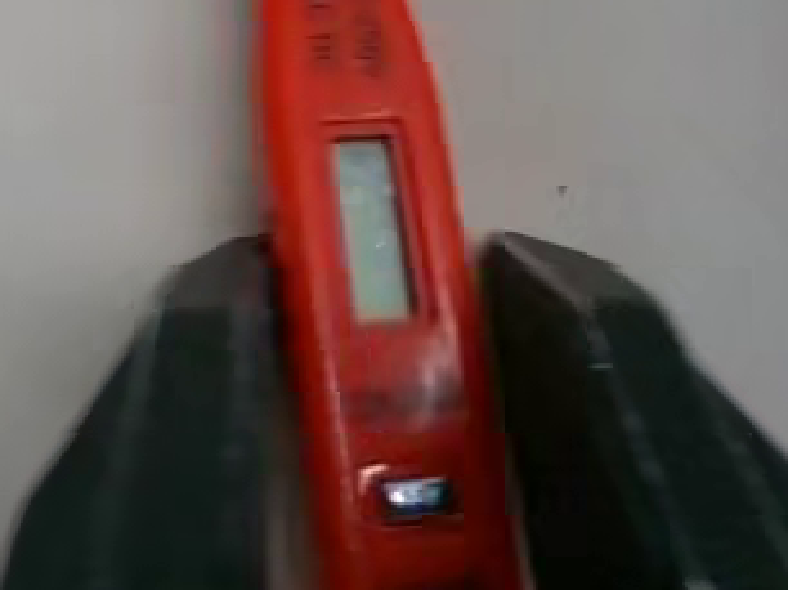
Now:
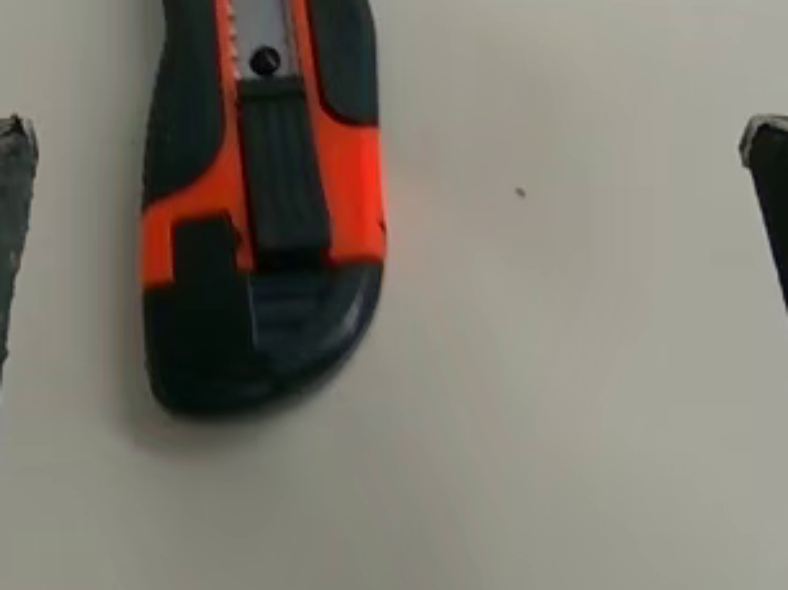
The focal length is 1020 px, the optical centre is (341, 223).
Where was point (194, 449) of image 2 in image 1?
out of view
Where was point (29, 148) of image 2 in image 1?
on the gripper
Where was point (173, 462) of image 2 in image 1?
out of view
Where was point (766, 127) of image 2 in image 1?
on the gripper
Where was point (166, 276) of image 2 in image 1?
out of view
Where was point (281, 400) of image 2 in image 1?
out of view
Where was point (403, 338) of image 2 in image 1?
out of view
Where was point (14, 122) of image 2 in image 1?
on the gripper
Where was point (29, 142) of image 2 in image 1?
on the gripper
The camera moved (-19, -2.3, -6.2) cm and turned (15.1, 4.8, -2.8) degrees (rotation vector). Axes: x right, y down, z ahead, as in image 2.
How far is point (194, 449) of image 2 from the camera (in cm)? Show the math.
Match in image 1: out of view, so can't triangulate
Estimated depth: about 15.2 cm
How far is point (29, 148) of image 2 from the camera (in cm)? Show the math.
Match in image 1: it moves with the camera, so can't triangulate
Estimated depth: about 9.8 cm
